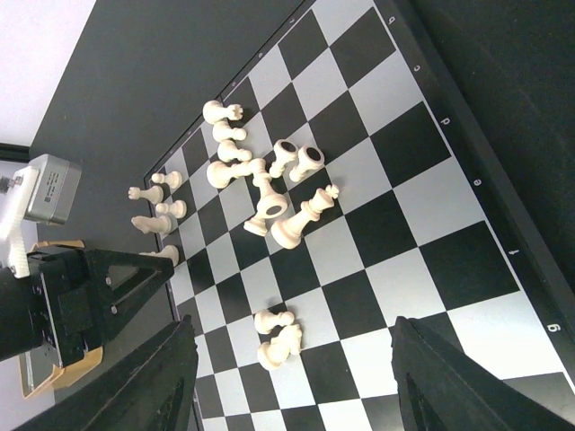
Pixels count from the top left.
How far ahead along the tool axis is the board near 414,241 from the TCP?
approx. 77 mm
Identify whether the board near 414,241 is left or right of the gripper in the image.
right
